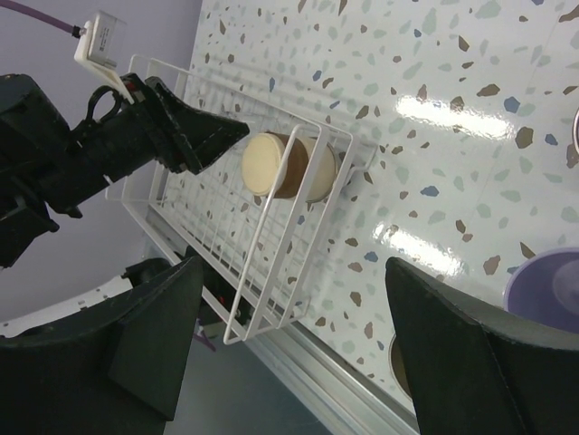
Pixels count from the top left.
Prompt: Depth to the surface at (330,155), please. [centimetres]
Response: 39.7 cm

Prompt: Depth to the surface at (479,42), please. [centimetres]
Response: 33.9 cm

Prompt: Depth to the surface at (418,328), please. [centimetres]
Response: 10.8 cm

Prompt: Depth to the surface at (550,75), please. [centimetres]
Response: 30.2 cm

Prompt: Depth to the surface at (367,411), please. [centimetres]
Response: 42.7 cm

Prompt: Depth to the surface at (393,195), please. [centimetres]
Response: 40.4 cm

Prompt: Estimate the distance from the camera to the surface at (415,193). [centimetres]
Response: 38.5 cm

